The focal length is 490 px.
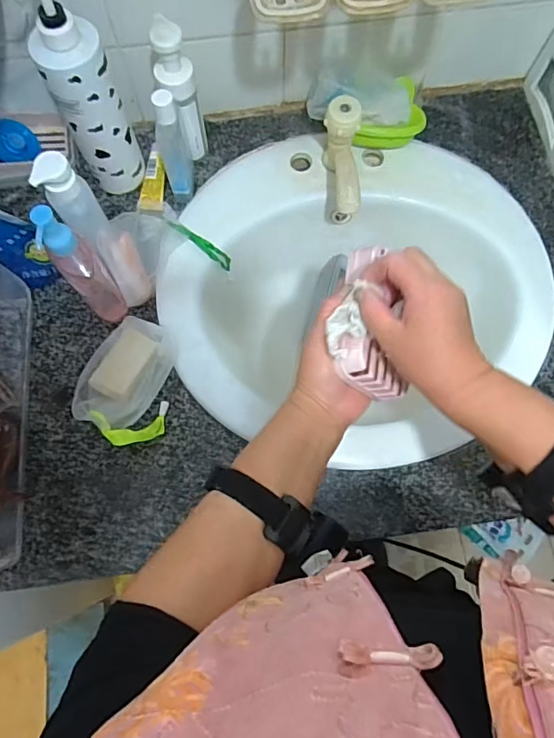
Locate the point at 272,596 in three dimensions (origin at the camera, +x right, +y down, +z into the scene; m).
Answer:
(-0.003, 0.134, 0.289)

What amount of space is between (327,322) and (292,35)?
42.5 centimetres

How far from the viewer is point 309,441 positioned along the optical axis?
380 millimetres

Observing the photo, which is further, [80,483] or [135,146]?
[135,146]

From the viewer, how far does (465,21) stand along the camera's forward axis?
77.2 cm

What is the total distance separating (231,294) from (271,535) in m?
0.374

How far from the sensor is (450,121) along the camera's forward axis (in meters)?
0.701

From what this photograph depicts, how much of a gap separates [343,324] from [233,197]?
34.9 cm

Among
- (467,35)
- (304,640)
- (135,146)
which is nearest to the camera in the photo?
(304,640)

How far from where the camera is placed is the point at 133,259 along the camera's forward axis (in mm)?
589

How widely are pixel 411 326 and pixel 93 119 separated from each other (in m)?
0.425

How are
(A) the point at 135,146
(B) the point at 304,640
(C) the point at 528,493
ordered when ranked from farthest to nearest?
(A) the point at 135,146
(C) the point at 528,493
(B) the point at 304,640

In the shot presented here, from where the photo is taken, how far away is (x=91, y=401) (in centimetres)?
55.0

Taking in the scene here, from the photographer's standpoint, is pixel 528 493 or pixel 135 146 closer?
pixel 528 493

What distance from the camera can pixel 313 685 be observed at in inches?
7.69

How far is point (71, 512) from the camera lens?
0.543 metres

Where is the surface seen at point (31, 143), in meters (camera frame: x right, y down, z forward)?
(-0.320, -0.293, 0.639)

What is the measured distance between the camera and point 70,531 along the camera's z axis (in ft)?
1.767

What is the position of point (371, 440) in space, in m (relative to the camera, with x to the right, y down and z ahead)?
(0.111, 0.084, 0.573)

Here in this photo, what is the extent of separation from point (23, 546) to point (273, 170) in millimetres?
556

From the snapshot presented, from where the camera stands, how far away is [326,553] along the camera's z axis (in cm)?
39.7

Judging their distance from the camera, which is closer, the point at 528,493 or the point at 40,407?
the point at 528,493

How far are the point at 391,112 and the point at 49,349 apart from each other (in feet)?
1.736
